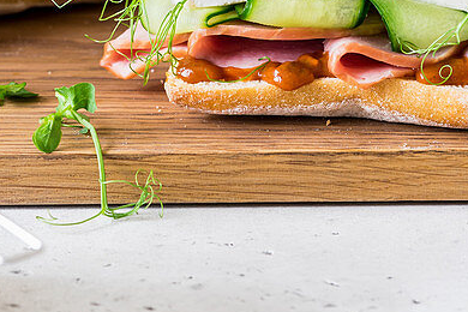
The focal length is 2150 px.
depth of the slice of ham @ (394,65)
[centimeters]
~72.4 cm

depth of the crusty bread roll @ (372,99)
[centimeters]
~72.8 cm

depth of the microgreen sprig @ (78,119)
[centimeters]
~71.9 cm

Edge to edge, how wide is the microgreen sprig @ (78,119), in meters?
~0.031 m

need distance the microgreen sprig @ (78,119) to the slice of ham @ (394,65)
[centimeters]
~10.7 cm

